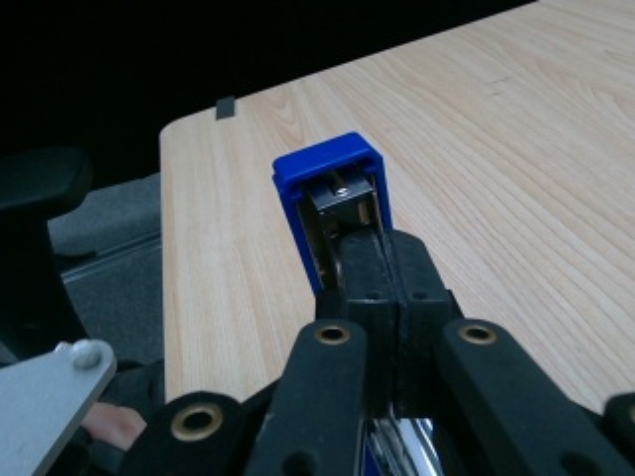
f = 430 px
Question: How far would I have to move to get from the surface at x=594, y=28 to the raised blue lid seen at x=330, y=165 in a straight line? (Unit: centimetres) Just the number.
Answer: 45.6

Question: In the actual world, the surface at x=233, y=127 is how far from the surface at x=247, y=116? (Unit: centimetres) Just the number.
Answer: 2.3

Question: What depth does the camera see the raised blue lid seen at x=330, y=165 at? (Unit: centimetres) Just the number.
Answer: 10.5

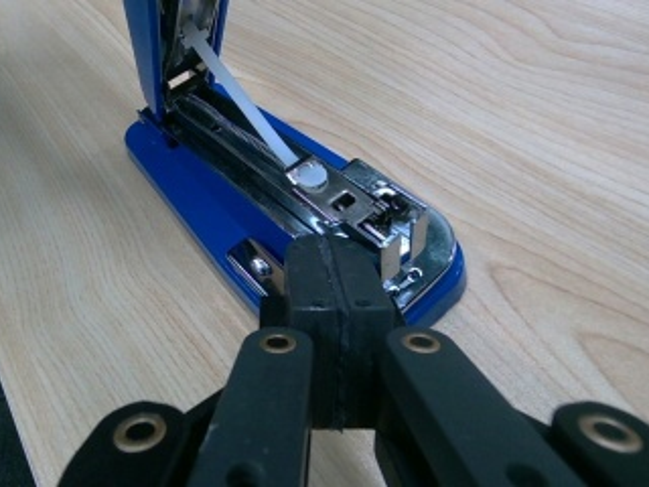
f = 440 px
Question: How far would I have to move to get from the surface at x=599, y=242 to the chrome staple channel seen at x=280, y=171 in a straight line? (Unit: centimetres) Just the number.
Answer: 9.7

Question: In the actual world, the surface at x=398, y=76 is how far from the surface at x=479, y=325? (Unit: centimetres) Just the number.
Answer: 11.7

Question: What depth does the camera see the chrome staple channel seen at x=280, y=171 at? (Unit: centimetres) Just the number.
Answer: 12.1

